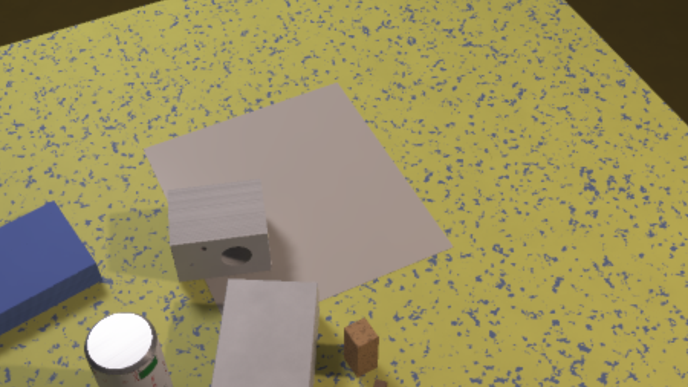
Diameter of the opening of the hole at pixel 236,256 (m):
0.034
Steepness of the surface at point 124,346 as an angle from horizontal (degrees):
0
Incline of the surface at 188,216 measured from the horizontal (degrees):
0
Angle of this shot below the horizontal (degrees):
50
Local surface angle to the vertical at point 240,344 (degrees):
90
